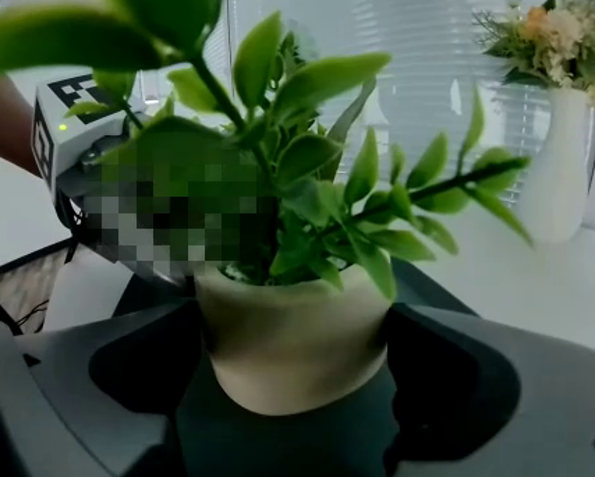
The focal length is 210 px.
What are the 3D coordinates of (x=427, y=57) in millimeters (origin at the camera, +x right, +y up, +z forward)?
(290, 380, 309)

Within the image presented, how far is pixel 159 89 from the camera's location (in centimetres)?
111.8

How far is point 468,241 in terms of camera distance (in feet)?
0.789

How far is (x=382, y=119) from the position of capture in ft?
1.457

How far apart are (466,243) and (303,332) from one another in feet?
0.926

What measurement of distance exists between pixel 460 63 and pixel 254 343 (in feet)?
1.852

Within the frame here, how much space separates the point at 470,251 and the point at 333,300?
0.832ft

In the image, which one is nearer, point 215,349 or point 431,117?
point 215,349

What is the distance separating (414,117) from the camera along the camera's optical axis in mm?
396

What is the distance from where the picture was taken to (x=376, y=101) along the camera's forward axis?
0.428 meters

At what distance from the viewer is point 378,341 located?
0.082 meters

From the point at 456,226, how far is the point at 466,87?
30.9 centimetres

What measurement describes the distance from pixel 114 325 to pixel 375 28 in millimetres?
642

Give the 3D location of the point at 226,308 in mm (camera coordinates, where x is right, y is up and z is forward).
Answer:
(-24, -25, 69)

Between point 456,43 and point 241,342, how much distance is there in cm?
58.4

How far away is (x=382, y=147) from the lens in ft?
1.567

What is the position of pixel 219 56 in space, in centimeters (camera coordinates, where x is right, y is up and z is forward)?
(-34.7, 78.1, 66.8)

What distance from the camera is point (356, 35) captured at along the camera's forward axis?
0.366 meters

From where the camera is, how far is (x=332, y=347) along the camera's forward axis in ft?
0.238
